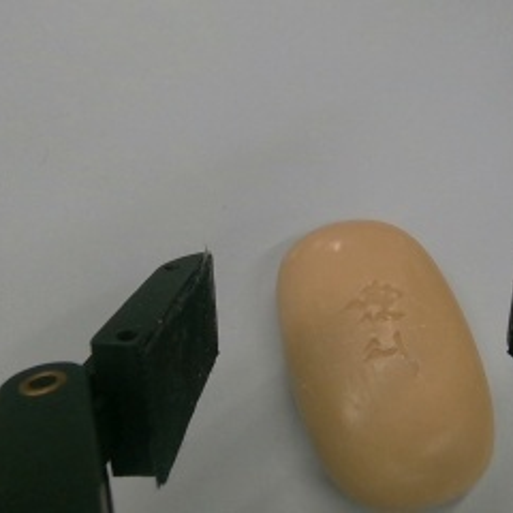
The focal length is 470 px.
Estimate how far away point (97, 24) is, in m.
0.24
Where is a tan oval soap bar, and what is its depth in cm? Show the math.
Location: (379, 345)
Edge pixels: (294, 387), (473, 342)
Size in pixels = √((473 - 294)² + (387 - 342)²) = 185 px
True size ≈ 5.5 cm
Depth = focal length × true size / size in pixels = 470 × 5.5 / 185 = 14.0 cm
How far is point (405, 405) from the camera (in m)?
0.12
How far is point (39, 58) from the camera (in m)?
0.23
